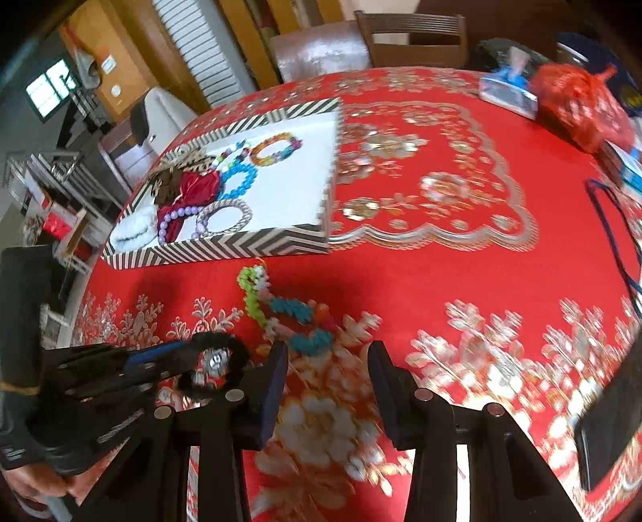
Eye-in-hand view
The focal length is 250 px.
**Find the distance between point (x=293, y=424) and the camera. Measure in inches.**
5.5

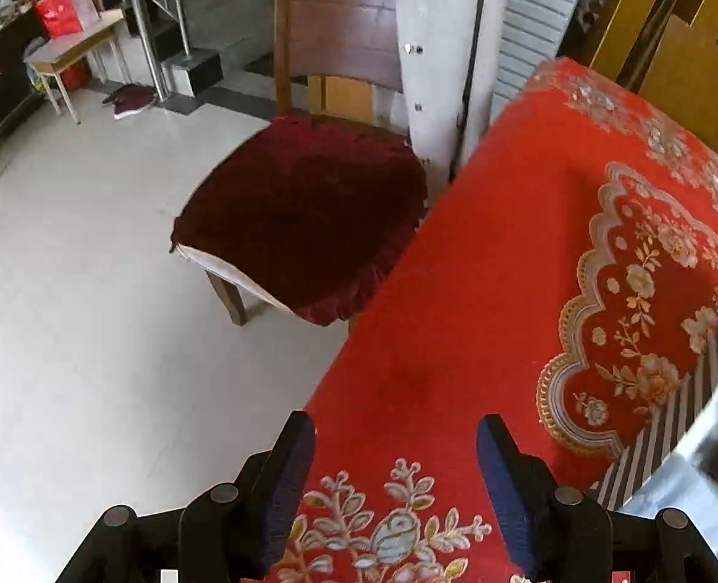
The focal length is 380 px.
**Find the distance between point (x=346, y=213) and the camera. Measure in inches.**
25.6

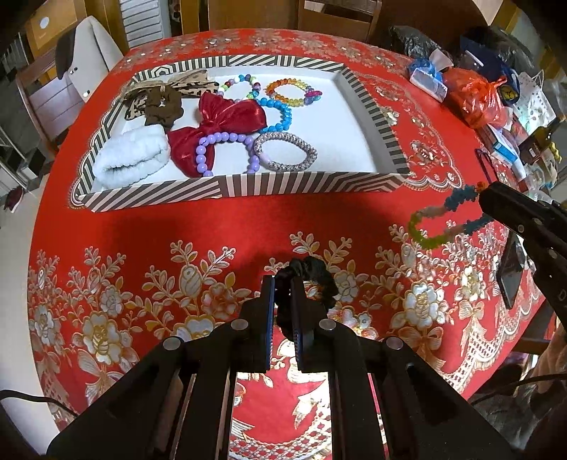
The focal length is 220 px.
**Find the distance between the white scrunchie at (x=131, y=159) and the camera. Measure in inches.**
6.3

